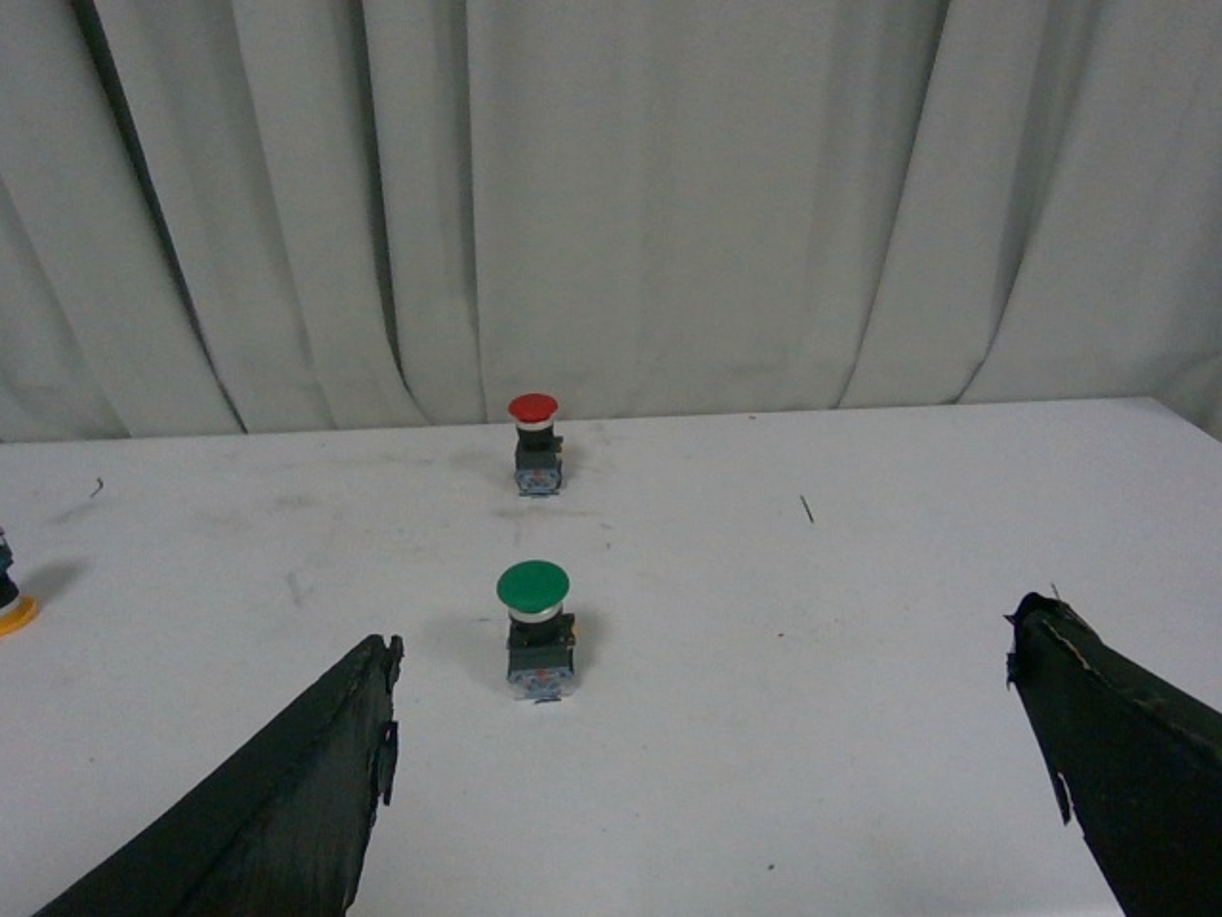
Prompt: the green button at [531, 587], width
(Unit: centimetres)
Response: 3.7 cm

Prompt: How much distance lies between the red button at [531, 409] and the green button at [531, 587], point to point, in centimetres?
Response: 21.3 cm

Prompt: Estimate depth: the green button at [531, 587]. (Unit: centimetres)
Response: 39.5 cm

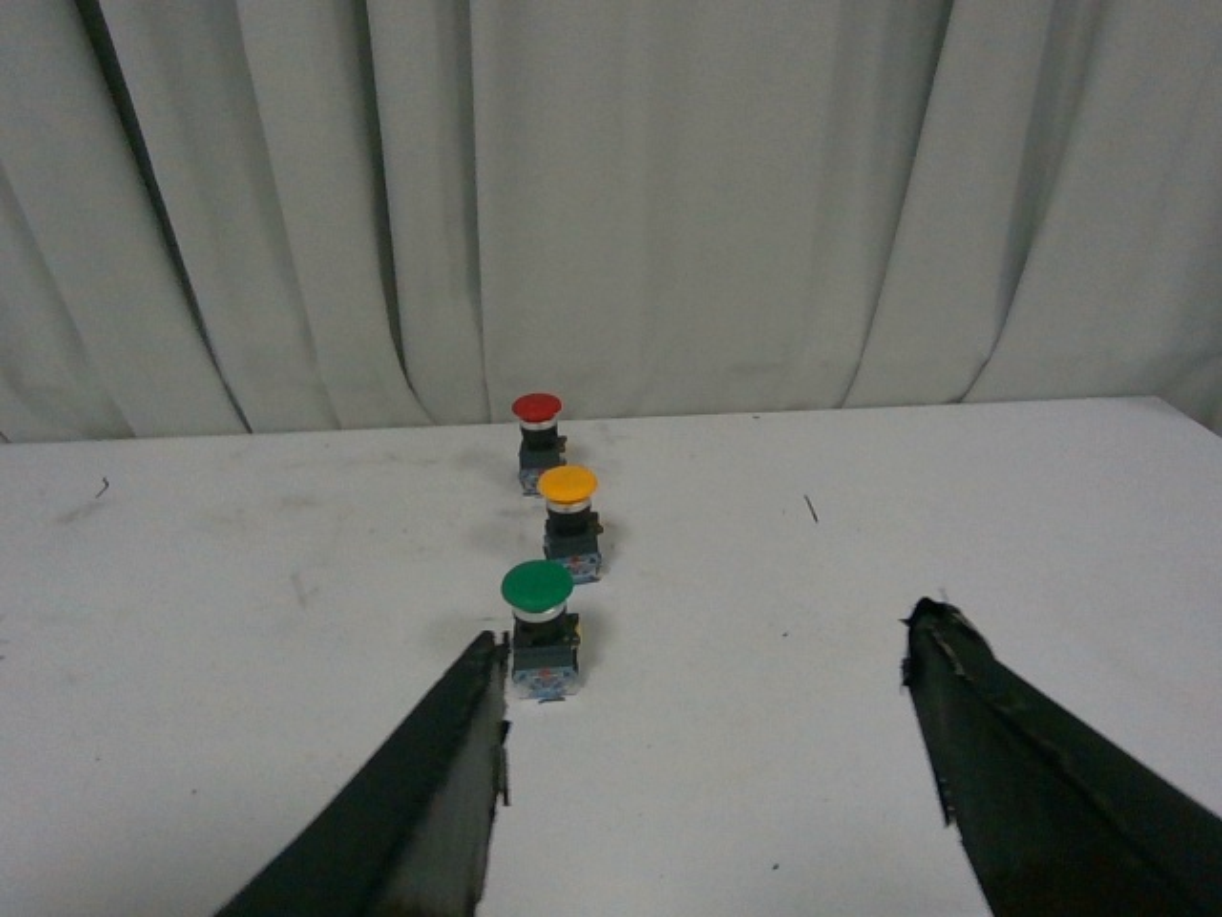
Prompt: How much distance lies between the green button at [537, 587] and the yellow button at [569, 482], point to point, in centimetres?
Response: 10.7 cm

Prompt: Estimate depth: the red button at [537, 409]. (Unit: centimetres)
Response: 57.7 cm

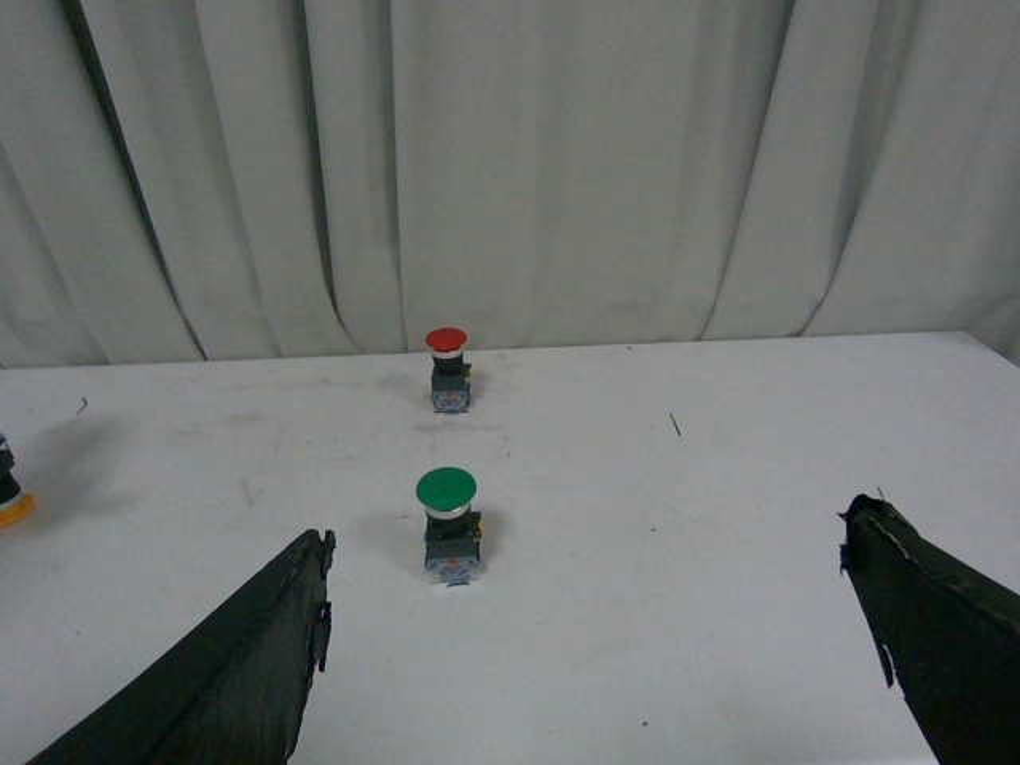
Prompt: How much distance lies between the red button at [443, 341] and the green button at [443, 490], point to point, in centimetres?
Response: 21.2 cm

Prompt: Estimate depth: the red button at [443, 341]. (Unit: centimetres)
Response: 57.7 cm

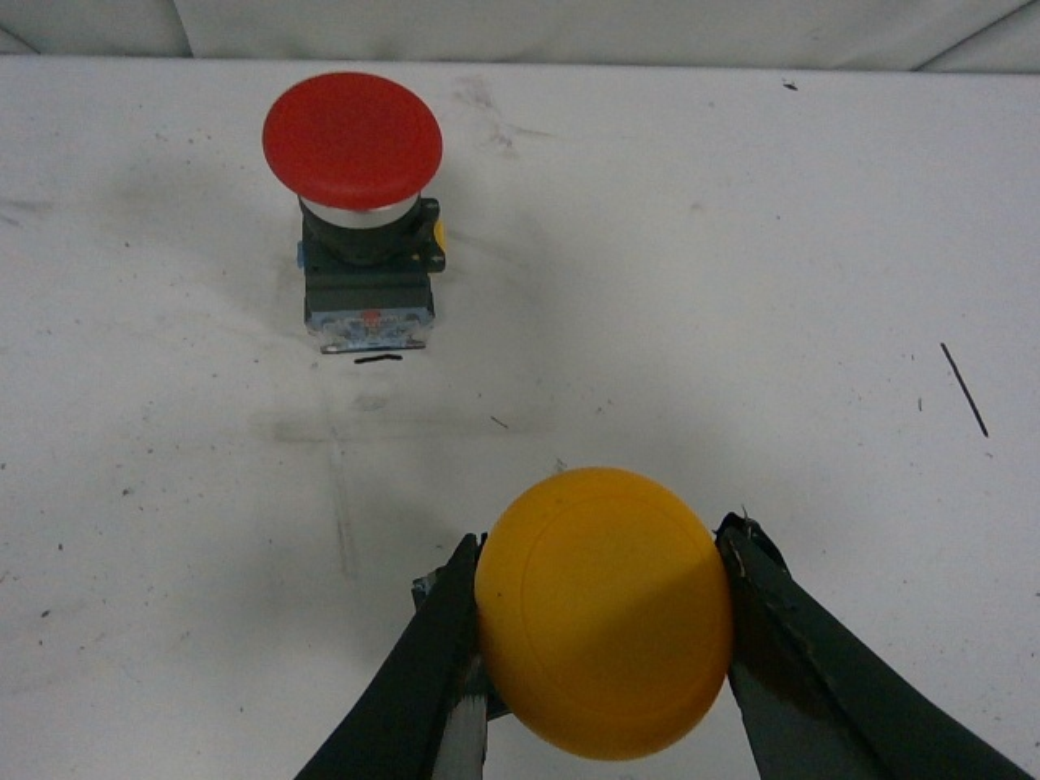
Prompt: How much distance lies between the yellow button at [605, 592] and the red button at [351, 142], point to point, in centimetres?
Response: 11.1 cm

Prompt: Estimate depth: the red button at [351, 142]. (Unit: centimetres)
Response: 14.1 cm

